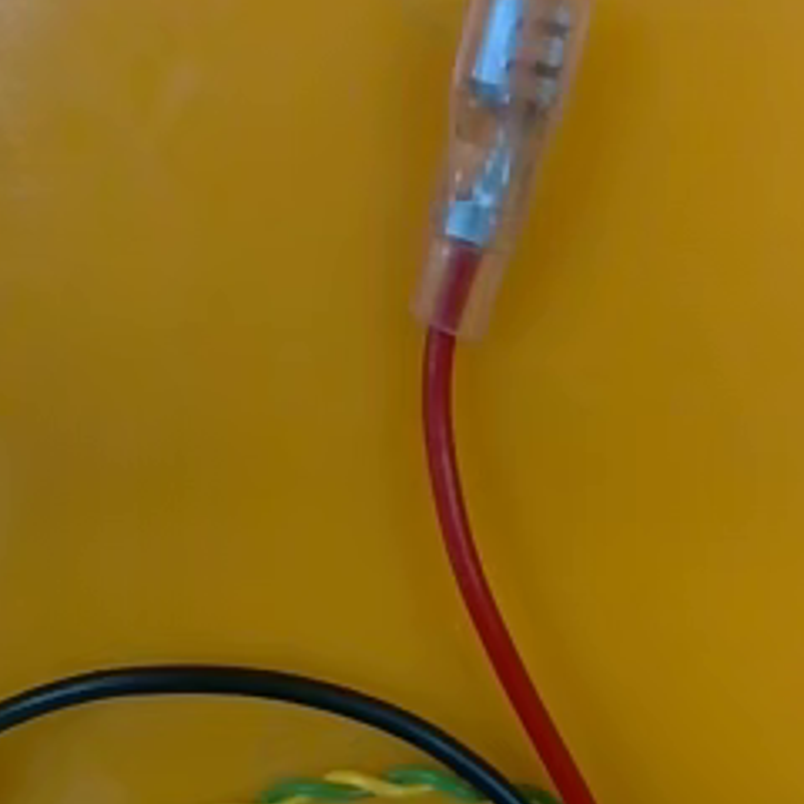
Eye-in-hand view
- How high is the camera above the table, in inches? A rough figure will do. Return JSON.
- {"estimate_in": 4}
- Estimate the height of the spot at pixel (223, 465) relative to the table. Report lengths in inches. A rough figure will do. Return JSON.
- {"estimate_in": 0}
